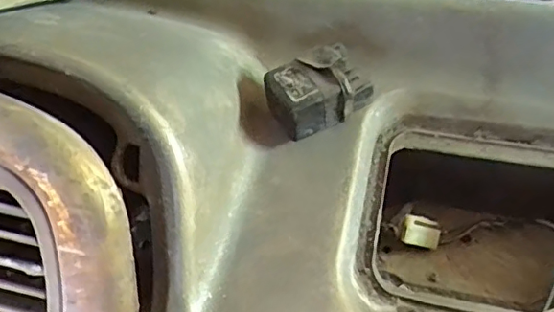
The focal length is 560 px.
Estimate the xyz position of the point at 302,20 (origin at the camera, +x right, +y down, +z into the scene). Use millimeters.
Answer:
(16, -88, 365)

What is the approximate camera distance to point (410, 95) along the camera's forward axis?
1.153 ft

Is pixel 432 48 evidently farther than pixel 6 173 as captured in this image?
Yes

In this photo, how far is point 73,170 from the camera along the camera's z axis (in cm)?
22.3

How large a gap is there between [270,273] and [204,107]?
91mm

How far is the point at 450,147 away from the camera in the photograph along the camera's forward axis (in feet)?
1.126

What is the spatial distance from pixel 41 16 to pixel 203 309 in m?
0.176

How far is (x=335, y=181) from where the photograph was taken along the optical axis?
319 millimetres

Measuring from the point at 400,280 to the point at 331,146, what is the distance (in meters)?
0.091

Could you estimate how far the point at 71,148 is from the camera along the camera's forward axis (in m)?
0.225

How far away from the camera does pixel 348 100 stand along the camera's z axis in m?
0.318

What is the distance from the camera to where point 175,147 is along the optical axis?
0.857 ft

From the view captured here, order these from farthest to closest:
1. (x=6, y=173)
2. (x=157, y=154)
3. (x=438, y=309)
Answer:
(x=438, y=309)
(x=157, y=154)
(x=6, y=173)

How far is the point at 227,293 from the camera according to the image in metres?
0.284

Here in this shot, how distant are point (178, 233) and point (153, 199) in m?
0.020

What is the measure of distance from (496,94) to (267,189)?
0.514 ft

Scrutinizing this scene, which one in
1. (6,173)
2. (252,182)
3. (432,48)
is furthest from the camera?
(432,48)

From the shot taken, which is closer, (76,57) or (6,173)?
(6,173)

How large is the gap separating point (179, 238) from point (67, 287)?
55mm

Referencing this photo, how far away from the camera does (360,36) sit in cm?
36.0

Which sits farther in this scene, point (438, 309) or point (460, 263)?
point (460, 263)

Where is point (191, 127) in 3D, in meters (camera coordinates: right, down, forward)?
(-0.042, -0.014, 0.275)

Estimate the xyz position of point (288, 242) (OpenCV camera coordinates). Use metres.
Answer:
(0.006, 0.046, 0.297)
